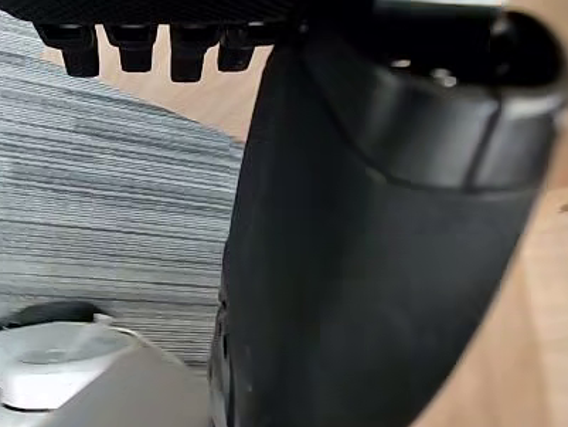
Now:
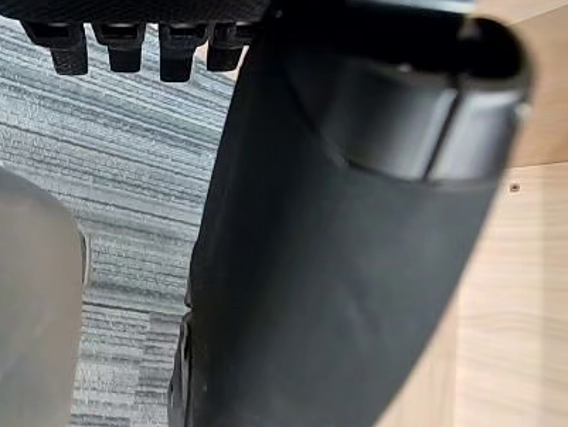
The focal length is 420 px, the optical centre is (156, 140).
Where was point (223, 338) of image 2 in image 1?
on the gripper
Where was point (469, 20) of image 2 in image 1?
on the gripper
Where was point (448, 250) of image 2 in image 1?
on the gripper
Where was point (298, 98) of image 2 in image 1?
on the gripper
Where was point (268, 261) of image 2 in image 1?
on the gripper
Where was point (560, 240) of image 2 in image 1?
out of view
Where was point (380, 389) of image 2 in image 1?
on the gripper
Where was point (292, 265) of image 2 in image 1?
on the gripper
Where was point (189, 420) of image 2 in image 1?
on the gripper
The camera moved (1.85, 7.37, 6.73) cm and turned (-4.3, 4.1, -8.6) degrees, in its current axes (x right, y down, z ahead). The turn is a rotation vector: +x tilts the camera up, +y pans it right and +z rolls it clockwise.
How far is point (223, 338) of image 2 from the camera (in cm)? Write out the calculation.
In image 1: it moves with the camera, so can't triangulate
Depth ≈ 6.0 cm
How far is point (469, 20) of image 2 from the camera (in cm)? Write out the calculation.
In image 1: it moves with the camera, so can't triangulate
Depth ≈ 4.7 cm
